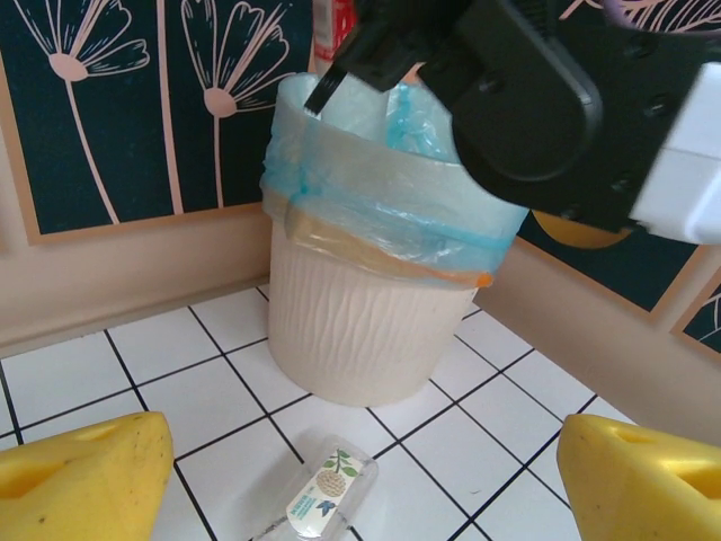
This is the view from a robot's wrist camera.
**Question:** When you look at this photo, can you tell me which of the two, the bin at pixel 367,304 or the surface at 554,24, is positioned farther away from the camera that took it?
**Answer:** Probably the bin at pixel 367,304.

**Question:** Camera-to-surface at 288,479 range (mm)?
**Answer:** Close to 414 millimeters.

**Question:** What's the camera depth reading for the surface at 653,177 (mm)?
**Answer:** It's about 134 millimeters away.

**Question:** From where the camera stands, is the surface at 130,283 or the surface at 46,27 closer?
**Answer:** The surface at 46,27 is nearer the lens.

